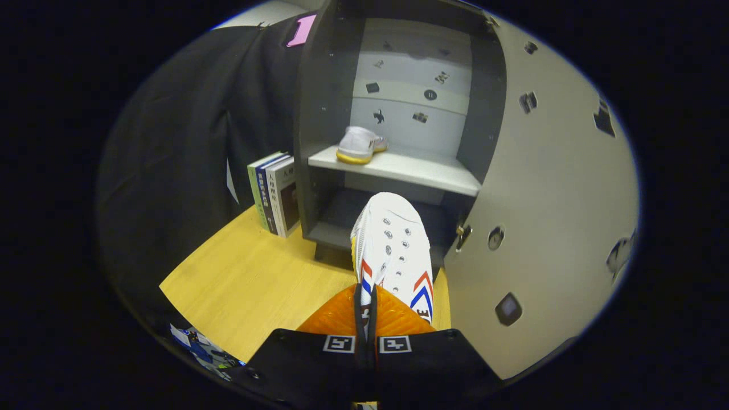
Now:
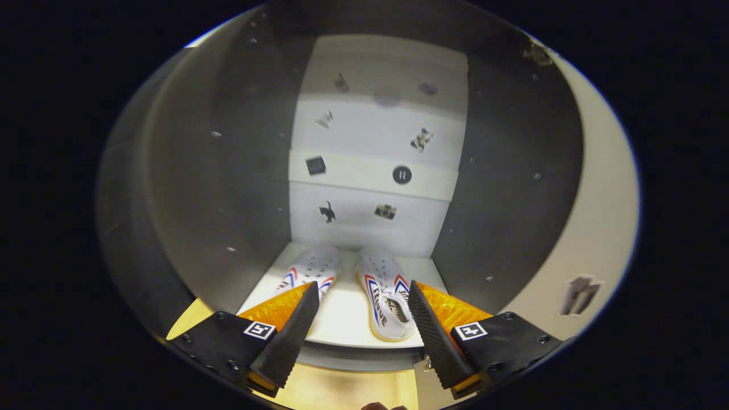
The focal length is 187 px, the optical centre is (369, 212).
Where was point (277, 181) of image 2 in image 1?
[347, 94]
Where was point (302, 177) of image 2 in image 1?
[363, 94]
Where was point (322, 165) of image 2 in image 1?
[376, 87]
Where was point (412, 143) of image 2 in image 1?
[436, 79]
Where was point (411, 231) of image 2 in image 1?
[438, 134]
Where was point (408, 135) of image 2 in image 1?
[433, 74]
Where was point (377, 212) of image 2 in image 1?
[414, 117]
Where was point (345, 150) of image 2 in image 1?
[393, 79]
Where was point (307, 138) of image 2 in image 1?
[366, 73]
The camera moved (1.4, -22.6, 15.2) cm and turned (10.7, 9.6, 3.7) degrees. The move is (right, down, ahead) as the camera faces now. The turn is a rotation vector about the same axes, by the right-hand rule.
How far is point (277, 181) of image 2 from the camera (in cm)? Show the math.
Same point in image 1: (347, 94)
Lens distortion: too large to triangulate
Depth ≈ 31.5 cm
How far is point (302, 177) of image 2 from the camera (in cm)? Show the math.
Same point in image 1: (363, 94)
Lens distortion: too large to triangulate
Depth ≈ 36.2 cm
